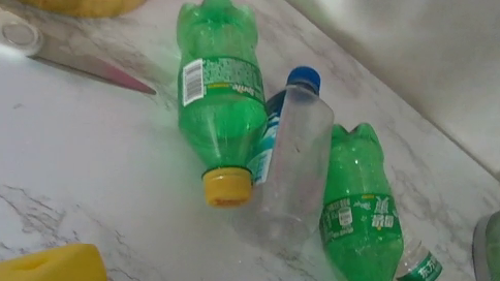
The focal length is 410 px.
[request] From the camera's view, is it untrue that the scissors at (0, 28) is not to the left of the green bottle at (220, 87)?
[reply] yes
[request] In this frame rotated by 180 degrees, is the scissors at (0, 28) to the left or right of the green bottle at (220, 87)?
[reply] right
